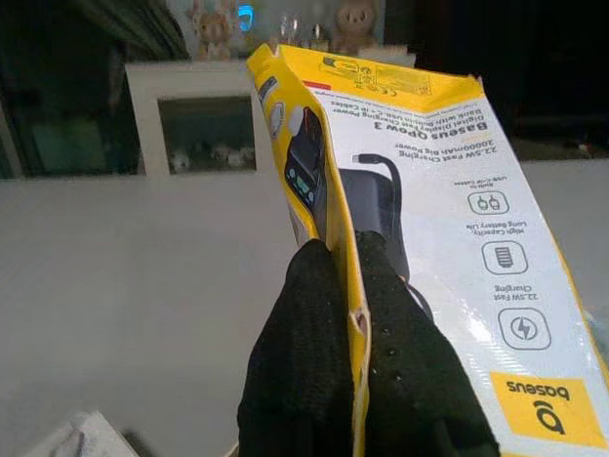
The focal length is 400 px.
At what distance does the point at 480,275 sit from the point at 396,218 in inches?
1.31

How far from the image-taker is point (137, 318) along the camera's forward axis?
1.041 feet

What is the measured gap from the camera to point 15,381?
0.257m

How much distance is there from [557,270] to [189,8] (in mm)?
1317

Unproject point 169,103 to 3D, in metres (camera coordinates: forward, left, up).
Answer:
(1.019, 0.349, 0.324)

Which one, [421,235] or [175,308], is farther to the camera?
[175,308]

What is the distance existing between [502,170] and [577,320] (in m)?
0.061

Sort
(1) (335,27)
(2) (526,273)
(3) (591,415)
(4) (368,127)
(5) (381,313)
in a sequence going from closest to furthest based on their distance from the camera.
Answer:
(5) (381,313) → (3) (591,415) → (2) (526,273) → (4) (368,127) → (1) (335,27)

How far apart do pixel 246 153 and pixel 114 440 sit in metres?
1.010

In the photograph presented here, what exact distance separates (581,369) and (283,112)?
0.116 metres

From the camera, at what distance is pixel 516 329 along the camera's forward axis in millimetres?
109

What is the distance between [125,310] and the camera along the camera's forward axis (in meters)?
0.328

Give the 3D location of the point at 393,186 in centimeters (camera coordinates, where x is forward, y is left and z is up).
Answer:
(14.8, -3.3, 1.6)

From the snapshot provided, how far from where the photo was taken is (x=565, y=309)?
10.9 centimetres

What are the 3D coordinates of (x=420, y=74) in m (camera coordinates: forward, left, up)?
(0.191, -0.056, 0.074)

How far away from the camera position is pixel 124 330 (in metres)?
0.303

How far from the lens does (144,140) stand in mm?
1033

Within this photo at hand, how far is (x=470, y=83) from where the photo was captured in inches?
7.07

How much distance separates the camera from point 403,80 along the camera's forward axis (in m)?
0.188

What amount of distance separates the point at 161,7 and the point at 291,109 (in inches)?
51.61

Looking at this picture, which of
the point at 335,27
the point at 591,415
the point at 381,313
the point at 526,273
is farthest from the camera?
the point at 335,27

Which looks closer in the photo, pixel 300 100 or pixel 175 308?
pixel 300 100
